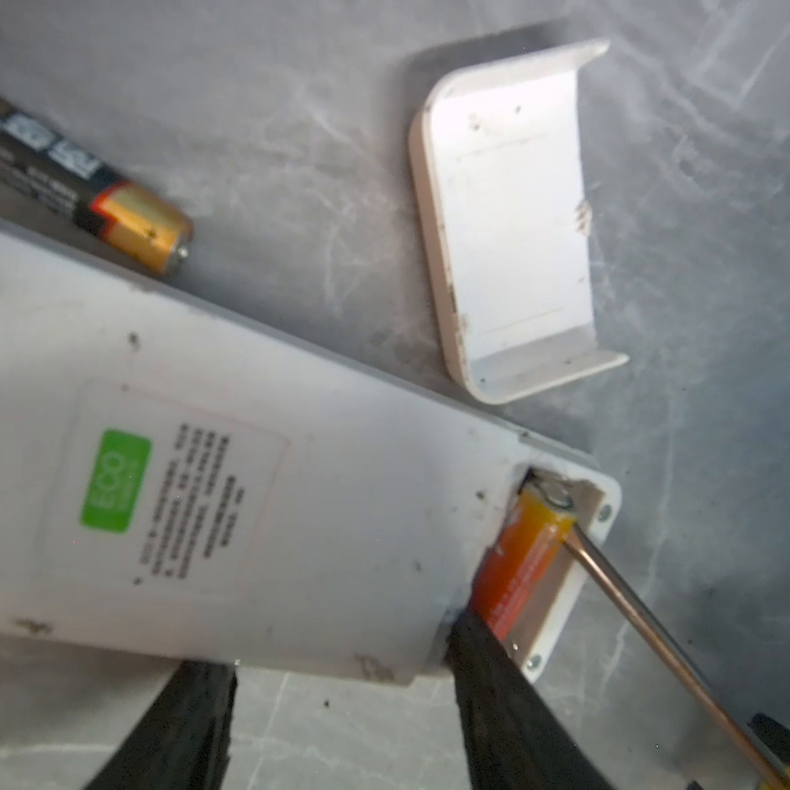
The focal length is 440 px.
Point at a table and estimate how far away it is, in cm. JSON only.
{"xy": [789, 342], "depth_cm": 11.5}
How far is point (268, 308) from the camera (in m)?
0.085
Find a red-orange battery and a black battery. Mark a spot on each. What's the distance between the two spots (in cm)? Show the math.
Red-orange battery: pixel (523, 560), depth ≈ 9.1 cm
Black battery: pixel (24, 153), depth ≈ 6.5 cm
Gap across the image ≈ 10.6 cm
Depth gap = 9.1 - 6.5 = 2.6 cm
Straight-line distance = sqrt(gap across the image^2 + depth gap^2) = sqrt(10.6^2 + 2.6^2) = 10.9 cm
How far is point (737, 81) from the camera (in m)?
0.096
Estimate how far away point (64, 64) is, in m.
0.070
